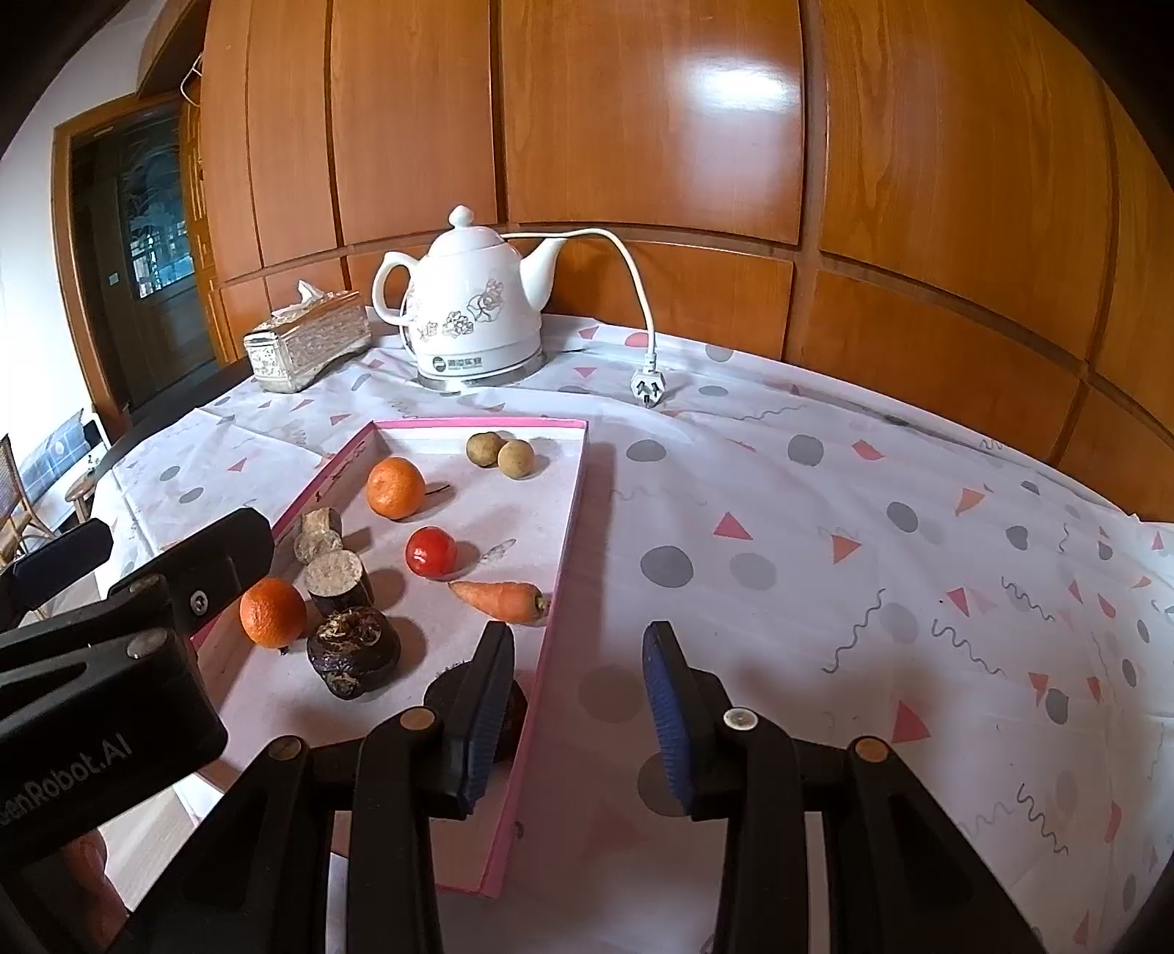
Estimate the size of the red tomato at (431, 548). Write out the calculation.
Actual span ≈ 2.8 cm
Edges: (431, 526), (431, 577)
Span in pixels = 577 - 526 = 51 px
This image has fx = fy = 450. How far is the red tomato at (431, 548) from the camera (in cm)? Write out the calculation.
Depth = focal length * actual span / span in pixels = 450 * 2.8 / 51 = 24.7 cm
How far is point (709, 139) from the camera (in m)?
0.336
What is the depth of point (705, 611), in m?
0.228
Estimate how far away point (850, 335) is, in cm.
39.6
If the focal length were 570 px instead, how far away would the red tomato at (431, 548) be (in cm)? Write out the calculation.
Depth = focal length * actual span / span in pixels = 570 * 2.8 / 51 = 31.3 cm
